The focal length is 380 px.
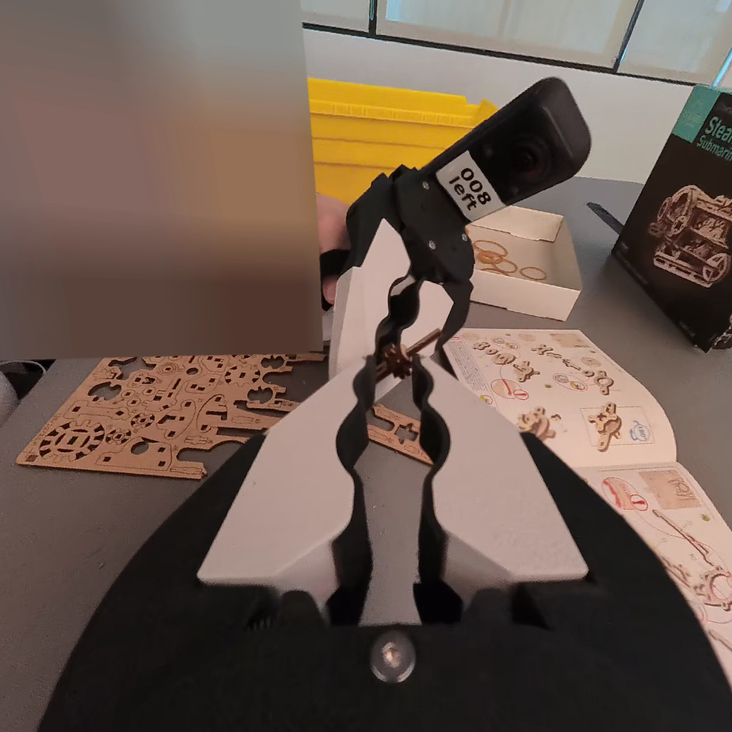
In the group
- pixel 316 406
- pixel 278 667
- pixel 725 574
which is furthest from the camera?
pixel 725 574

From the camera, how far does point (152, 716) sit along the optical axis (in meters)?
0.045

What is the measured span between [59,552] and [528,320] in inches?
14.45

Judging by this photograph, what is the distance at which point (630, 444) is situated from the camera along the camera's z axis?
23.6 cm

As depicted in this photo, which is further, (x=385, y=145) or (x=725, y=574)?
(x=385, y=145)

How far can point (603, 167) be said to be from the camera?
2709mm

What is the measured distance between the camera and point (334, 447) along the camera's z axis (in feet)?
0.297

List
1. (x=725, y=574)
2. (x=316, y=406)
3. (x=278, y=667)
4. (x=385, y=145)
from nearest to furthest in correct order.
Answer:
1. (x=278, y=667)
2. (x=316, y=406)
3. (x=725, y=574)
4. (x=385, y=145)

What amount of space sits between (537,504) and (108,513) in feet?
0.712

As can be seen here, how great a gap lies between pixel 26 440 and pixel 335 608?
202 millimetres

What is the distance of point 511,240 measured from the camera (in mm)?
477

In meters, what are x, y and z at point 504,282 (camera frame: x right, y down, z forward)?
(0.130, -0.076, 0.348)

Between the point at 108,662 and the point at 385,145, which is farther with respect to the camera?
the point at 385,145

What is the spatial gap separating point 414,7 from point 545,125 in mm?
2829

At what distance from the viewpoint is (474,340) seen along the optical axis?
1.048ft

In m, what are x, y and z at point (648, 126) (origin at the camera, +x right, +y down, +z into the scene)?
(1.942, -1.626, 2.549)

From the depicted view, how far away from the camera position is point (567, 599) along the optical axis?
0.055 meters

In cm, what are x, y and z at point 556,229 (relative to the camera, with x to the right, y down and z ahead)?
(24.2, -17.0, 47.2)

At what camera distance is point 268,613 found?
61 mm

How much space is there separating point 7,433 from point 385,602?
0.235 m

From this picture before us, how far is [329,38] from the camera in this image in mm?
2322

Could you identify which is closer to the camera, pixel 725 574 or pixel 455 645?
pixel 455 645

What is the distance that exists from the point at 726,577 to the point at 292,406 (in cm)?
26.8
